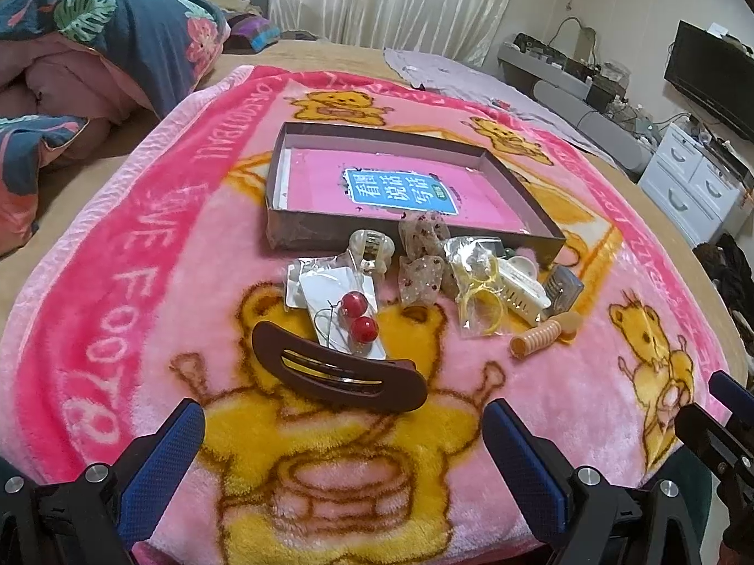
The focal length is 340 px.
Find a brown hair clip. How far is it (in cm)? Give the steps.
Position in the image: (339, 376)
Endpoints: (253, 351), (424, 399)
Apparent size = √((424 - 253)² + (399 - 351)²) = 178 px
Real size ≈ 10.7 cm
Distance = focal length · real size / apparent size = 340 · 10.7 / 178 = 20.4 cm
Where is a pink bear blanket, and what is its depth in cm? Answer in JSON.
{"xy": [121, 318], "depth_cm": 22.0}
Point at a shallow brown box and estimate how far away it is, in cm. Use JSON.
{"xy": [286, 230], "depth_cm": 26.6}
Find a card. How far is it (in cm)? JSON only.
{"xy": [330, 299], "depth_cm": 21.6}
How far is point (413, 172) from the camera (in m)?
0.405
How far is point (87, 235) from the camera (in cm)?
26.3
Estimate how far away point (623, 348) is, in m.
0.261
